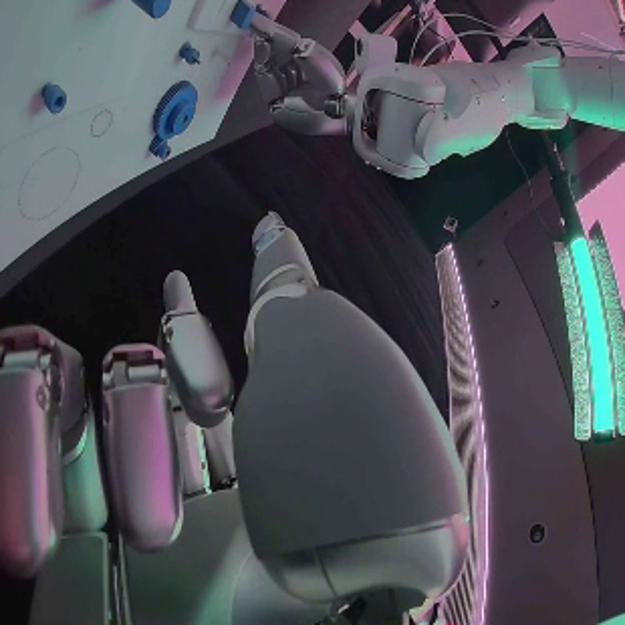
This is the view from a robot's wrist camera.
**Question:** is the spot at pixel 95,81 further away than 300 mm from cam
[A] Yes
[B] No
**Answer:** [B]

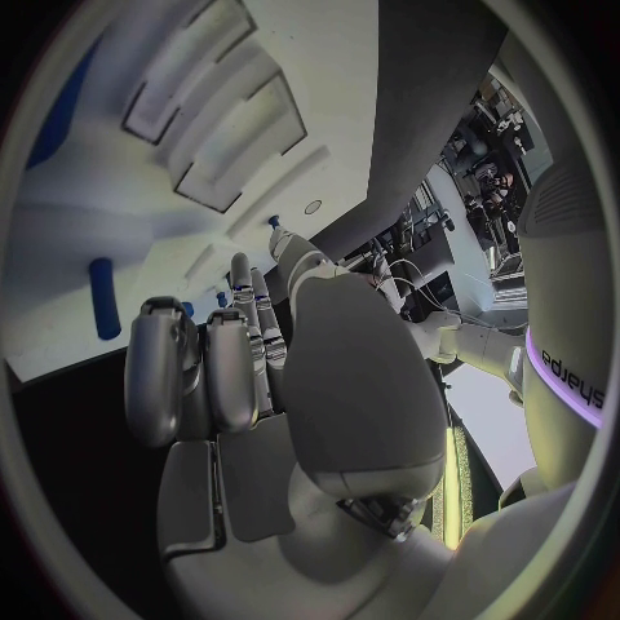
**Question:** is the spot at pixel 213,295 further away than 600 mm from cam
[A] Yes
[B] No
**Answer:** [B]

